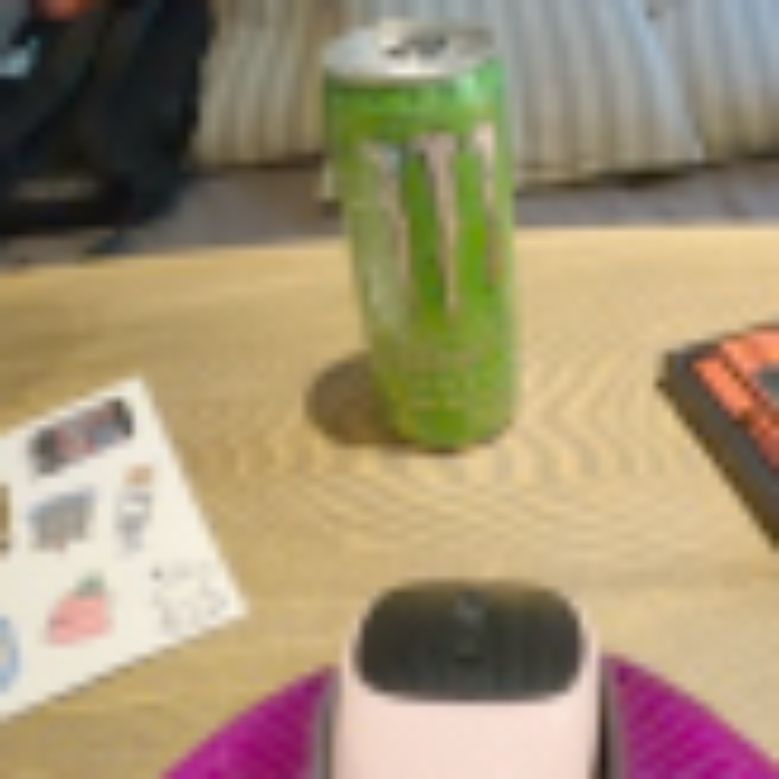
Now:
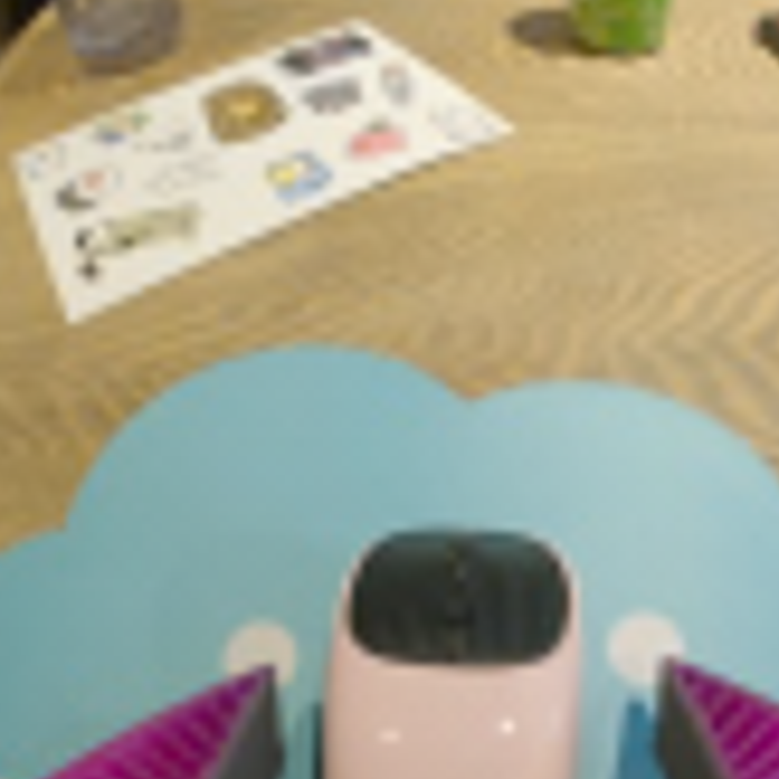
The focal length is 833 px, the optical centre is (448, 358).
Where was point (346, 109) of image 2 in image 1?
[69, 546]
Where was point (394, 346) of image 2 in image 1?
out of view
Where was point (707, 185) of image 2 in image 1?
hidden
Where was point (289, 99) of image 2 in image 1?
[17, 519]
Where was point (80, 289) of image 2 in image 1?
out of view
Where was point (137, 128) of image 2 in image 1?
out of view
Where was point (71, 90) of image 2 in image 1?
out of view
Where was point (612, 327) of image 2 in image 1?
out of view
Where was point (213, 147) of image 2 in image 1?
out of view
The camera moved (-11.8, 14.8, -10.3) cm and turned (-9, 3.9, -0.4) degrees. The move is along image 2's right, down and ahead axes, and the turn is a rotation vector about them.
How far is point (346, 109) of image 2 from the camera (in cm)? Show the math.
In image 1: (69, 546)
Lens distortion: too large to triangulate
Depth by eye ~ 39.6 cm
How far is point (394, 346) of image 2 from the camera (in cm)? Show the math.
In image 1: out of view, so can't triangulate
Depth by eye ~ 28.9 cm
